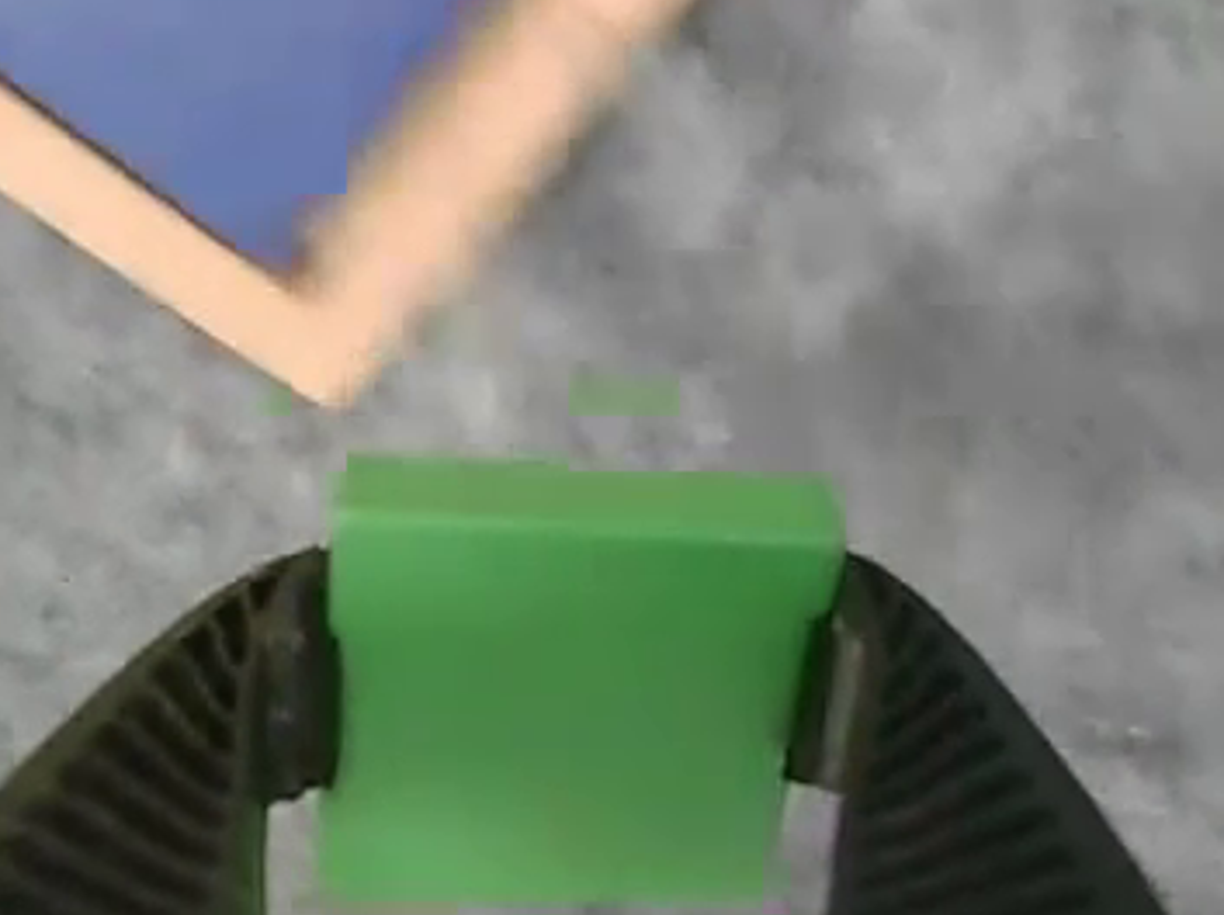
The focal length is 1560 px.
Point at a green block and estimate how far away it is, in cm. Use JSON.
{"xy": [573, 646], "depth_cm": 12.2}
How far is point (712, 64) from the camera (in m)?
0.158
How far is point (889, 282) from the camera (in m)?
0.169
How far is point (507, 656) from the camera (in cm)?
12.2
